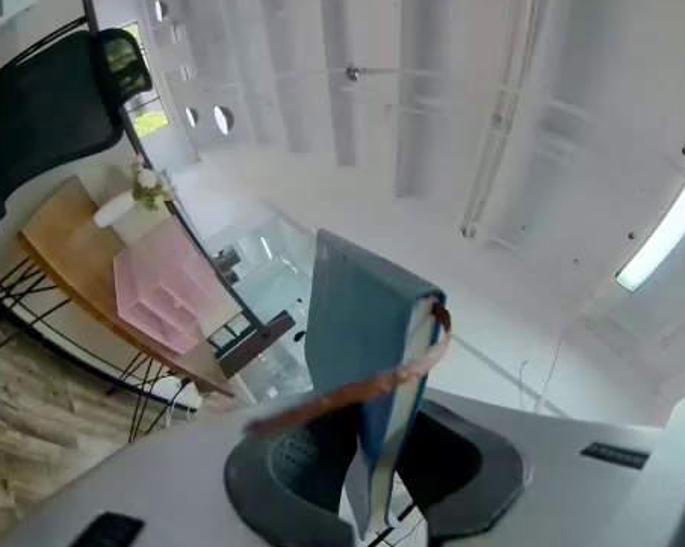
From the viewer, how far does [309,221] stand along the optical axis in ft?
10.237

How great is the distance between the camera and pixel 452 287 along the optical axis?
2.148 m

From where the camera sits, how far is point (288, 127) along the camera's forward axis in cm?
425.6

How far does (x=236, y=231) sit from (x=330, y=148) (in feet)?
7.224

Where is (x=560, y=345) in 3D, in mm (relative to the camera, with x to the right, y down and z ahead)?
(1992, 684, 1521)

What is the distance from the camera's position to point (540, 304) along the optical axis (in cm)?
179.4

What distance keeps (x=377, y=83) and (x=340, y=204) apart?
1.734 m

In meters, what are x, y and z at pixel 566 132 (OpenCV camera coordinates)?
(1.792, -1.179, 1.167)

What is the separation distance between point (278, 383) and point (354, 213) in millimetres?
3113

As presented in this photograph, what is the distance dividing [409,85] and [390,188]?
1433mm

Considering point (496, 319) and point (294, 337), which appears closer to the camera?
point (496, 319)

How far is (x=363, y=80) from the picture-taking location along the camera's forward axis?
2580mm

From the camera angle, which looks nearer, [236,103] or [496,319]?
[496,319]

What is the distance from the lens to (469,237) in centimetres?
249.5

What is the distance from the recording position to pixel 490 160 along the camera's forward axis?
5.885ft

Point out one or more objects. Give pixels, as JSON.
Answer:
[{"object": "notebook", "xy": [359, 327]}]

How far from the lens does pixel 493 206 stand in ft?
6.698

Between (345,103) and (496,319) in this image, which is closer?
(496,319)
